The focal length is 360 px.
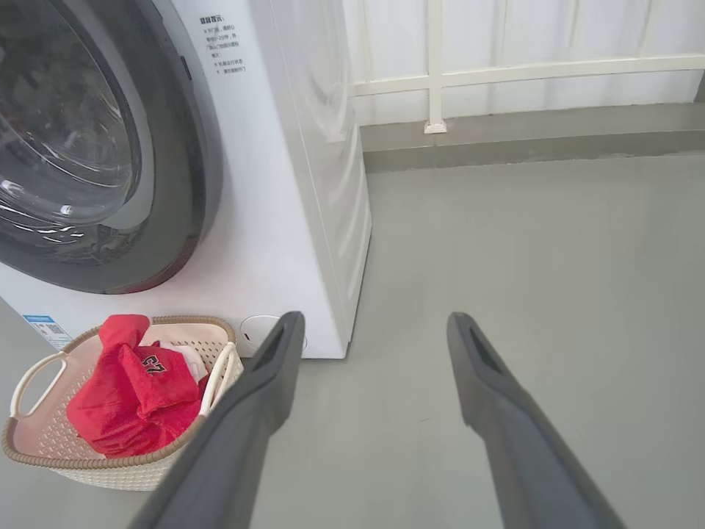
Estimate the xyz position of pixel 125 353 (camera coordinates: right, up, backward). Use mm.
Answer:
(-274, -108, -439)

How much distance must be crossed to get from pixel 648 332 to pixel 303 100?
0.58 m

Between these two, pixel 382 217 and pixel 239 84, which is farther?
pixel 382 217

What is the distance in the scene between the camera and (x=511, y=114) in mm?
1154

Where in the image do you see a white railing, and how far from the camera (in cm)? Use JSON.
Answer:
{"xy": [554, 69], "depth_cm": 97.2}

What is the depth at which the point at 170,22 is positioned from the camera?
29.0 centimetres

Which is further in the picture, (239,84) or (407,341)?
(407,341)

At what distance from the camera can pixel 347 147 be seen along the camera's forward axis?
619 millimetres

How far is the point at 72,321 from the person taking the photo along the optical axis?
60.2 centimetres

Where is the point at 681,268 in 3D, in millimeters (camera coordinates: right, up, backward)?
(577, -7, -594)

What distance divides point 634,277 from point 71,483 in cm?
94.0

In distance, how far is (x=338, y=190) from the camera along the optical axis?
0.55 m

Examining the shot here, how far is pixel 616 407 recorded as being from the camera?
1.418 ft

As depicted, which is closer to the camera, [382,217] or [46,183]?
[46,183]

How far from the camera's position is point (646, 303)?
551mm

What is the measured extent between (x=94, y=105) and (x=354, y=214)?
0.40m

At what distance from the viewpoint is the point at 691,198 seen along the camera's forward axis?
29.73 inches

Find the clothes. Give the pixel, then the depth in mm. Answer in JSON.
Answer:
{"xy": [128, 397], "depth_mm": 446}

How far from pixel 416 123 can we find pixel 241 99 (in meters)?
0.93

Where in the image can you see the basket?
(40, 367)
